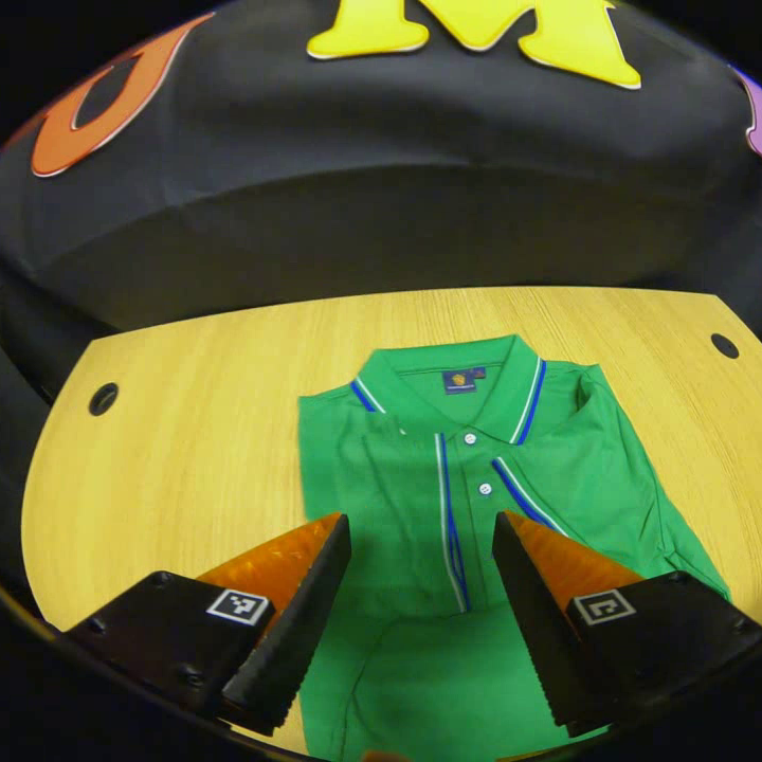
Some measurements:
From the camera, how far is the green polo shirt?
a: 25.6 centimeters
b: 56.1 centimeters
a
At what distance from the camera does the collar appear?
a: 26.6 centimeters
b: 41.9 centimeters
a
